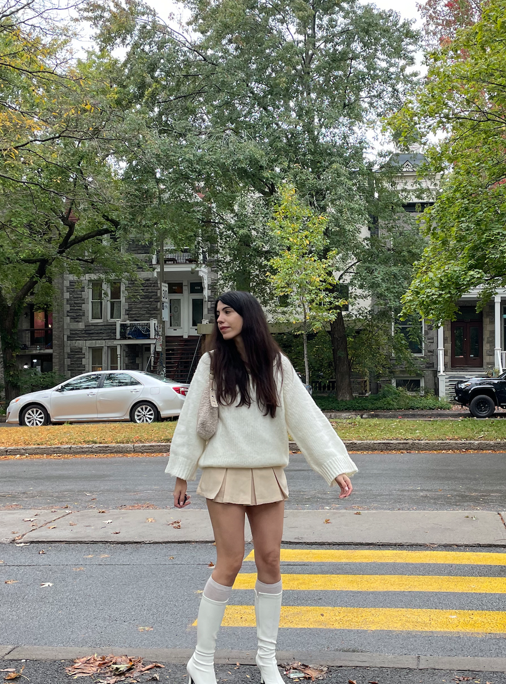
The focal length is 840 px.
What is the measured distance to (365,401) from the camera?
33.0m

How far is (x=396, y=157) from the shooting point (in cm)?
2997

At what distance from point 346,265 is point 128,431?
52.0ft

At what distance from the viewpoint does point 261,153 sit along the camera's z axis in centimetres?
2754

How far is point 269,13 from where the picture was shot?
2857 centimetres

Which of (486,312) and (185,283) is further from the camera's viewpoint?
(185,283)

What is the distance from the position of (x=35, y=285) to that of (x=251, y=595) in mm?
33609

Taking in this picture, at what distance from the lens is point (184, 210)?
2921cm

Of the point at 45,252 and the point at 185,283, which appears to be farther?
the point at 185,283

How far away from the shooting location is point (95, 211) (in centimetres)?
2797

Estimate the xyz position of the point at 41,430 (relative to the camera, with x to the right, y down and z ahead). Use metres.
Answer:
(-4.68, 1.97, 18.95)

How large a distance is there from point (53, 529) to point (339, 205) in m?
20.3

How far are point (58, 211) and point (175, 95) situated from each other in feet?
20.3

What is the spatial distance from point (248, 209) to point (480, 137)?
1235cm

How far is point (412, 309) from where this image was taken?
64.3 ft

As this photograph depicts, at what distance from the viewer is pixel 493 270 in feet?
61.0

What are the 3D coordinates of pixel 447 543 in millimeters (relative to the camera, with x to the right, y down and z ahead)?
(1702, 1768, 7160)

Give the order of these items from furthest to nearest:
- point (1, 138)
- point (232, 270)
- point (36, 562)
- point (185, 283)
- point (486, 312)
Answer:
point (185, 283)
point (486, 312)
point (232, 270)
point (1, 138)
point (36, 562)

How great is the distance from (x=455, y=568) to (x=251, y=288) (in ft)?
82.6

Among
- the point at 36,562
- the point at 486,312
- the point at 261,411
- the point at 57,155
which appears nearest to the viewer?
the point at 261,411

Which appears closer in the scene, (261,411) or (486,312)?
(261,411)

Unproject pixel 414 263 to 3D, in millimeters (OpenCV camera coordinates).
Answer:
(3835, -1845, 19601)

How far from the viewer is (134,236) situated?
34.1 m
